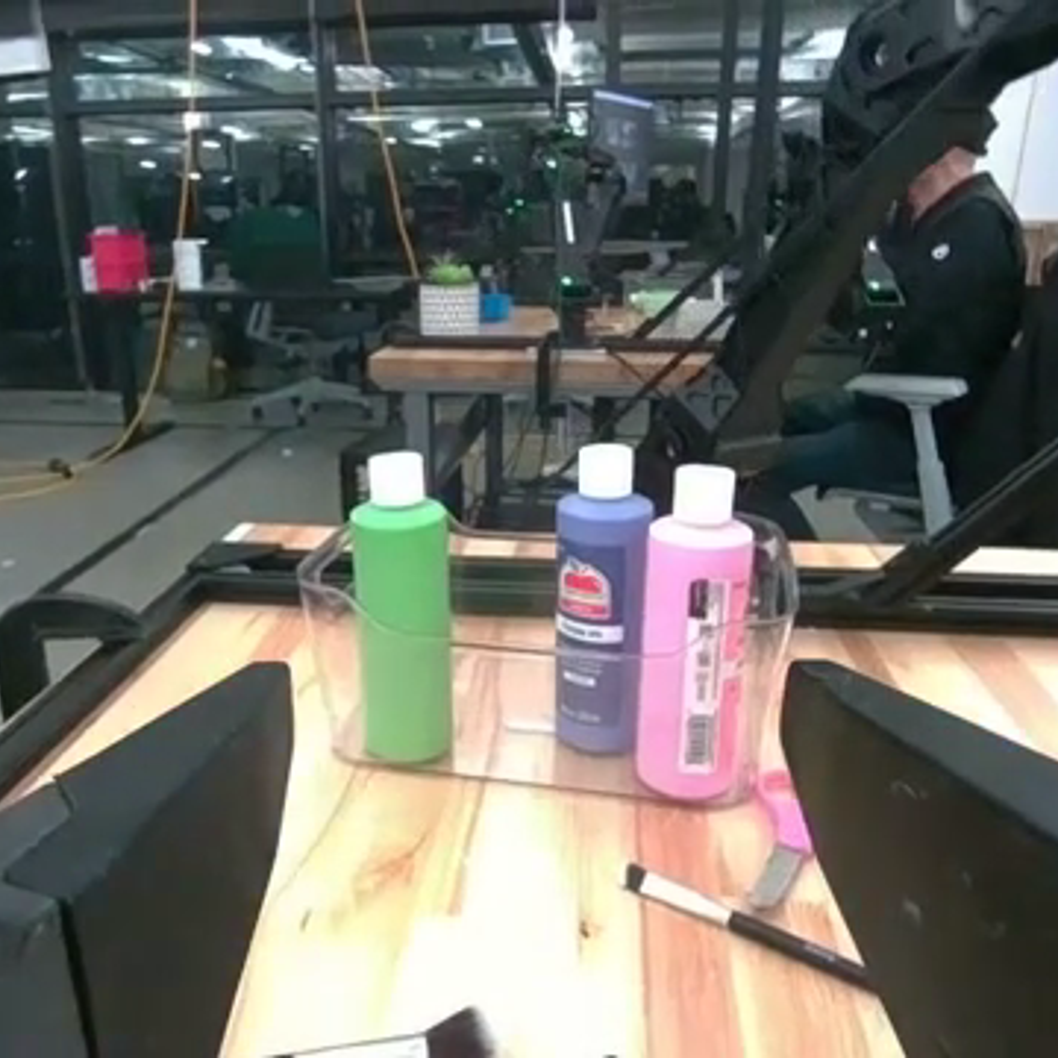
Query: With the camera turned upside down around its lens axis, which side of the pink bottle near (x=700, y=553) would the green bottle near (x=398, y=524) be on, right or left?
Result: Right.
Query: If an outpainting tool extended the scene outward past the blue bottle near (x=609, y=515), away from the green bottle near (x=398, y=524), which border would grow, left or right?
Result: Right.
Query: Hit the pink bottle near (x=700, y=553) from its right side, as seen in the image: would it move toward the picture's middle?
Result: Yes.
